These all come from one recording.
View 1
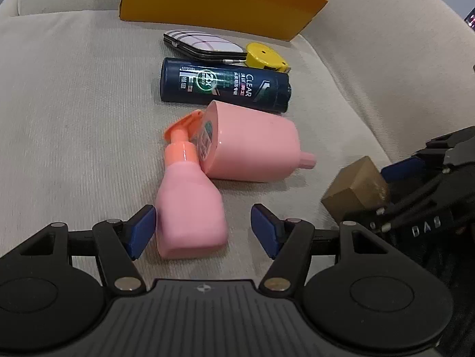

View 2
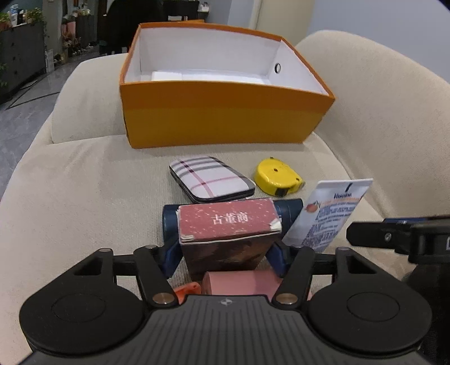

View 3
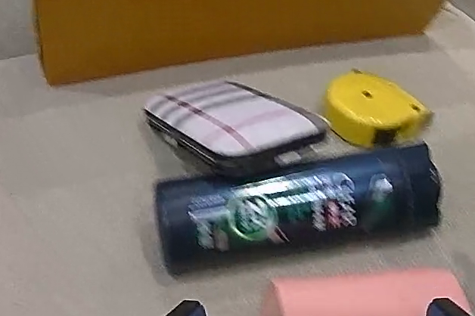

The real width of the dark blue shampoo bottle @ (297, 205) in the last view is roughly 0.034m.
